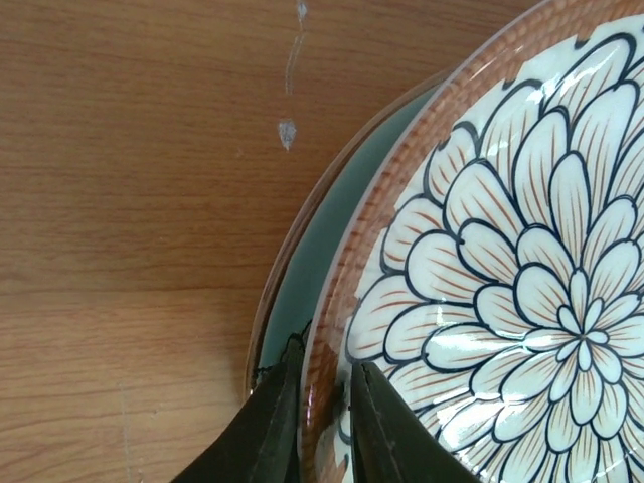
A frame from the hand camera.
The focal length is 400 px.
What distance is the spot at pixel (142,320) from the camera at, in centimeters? Close to 11.2 cm.
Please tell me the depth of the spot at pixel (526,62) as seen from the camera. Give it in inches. About 3.8 in from the camera.
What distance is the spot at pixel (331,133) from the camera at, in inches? 4.6 in from the camera.
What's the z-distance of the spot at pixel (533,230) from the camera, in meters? The spot at pixel (533,230) sits about 0.121 m away.
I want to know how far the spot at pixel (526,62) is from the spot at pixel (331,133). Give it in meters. The distance is about 0.053 m.
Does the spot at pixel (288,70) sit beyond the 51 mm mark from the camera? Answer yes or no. Yes.
